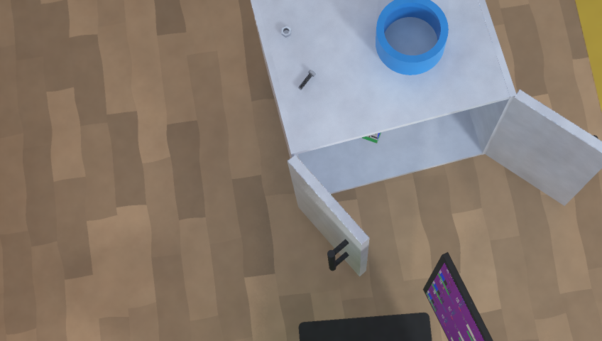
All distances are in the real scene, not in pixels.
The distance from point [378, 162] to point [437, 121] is 12 centimeters.
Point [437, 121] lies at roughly 161 centimeters from the camera.
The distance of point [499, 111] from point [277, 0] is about 36 centimeters.
